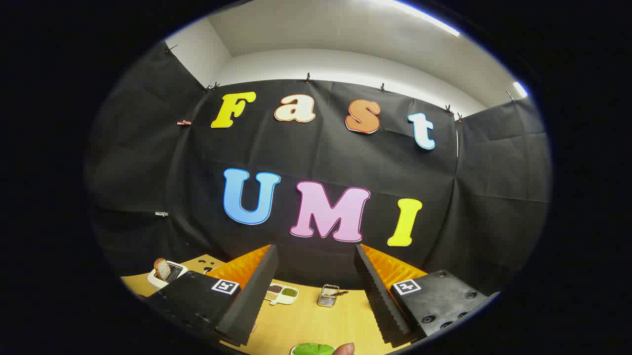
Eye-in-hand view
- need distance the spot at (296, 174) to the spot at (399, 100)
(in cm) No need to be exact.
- Approximately 79 cm
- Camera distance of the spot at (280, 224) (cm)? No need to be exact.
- Approximately 73 cm
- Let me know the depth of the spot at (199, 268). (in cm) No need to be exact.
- Approximately 56 cm
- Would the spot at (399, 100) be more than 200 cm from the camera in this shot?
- No
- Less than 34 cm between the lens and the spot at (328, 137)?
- No
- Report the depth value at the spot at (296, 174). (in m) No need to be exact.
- Approximately 0.75 m
